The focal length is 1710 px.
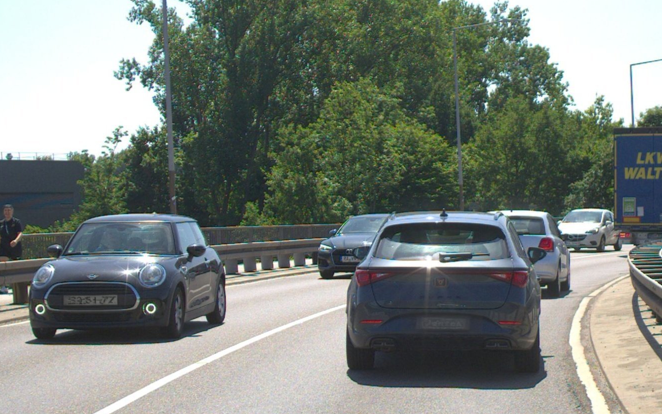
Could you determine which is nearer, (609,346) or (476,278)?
(476,278)

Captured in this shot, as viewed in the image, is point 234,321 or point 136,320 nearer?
point 136,320

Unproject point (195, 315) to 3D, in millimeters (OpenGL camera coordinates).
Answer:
(-1562, -1241, -19755)

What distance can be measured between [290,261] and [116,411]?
26.9 m

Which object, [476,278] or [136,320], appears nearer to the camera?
[476,278]

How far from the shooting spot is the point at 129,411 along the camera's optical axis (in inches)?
496

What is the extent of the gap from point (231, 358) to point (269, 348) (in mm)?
1245

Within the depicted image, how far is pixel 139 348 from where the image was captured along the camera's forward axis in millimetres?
18165

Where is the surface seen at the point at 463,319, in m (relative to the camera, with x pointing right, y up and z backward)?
(1.09, -0.92, -14.12)

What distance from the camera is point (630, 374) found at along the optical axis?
570 inches

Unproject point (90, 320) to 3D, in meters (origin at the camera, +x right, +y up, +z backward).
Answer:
(-2.74, -1.29, -19.56)

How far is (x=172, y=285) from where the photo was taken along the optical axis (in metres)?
19.5

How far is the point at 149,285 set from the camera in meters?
19.6

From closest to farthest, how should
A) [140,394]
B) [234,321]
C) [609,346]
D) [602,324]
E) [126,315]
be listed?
1. [140,394]
2. [609,346]
3. [126,315]
4. [602,324]
5. [234,321]

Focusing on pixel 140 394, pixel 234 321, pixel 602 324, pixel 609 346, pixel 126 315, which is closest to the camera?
pixel 140 394

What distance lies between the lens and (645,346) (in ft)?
54.7

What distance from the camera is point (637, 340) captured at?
17.3 metres

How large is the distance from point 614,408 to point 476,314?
1959 mm

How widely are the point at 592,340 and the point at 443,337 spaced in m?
4.73

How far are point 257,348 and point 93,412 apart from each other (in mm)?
5590

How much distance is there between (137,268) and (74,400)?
254 inches

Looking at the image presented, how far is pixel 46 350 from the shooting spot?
1805 cm

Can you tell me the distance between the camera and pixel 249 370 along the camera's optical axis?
15.6m
